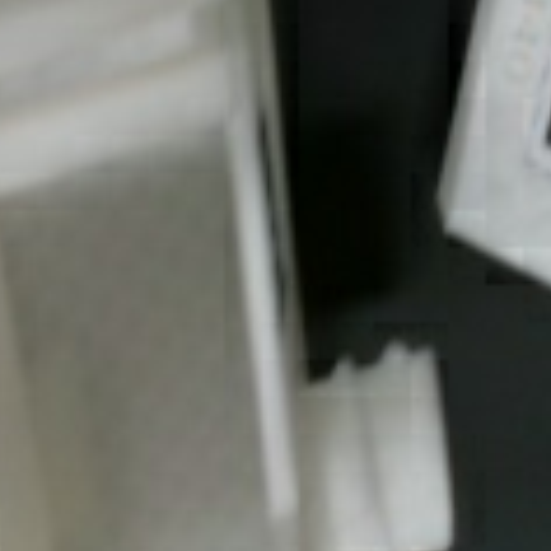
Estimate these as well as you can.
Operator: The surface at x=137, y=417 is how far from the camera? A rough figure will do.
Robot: 0.17 m.
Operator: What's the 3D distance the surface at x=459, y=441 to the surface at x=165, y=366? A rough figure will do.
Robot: 0.07 m.
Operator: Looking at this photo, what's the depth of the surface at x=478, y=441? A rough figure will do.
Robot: 0.17 m.
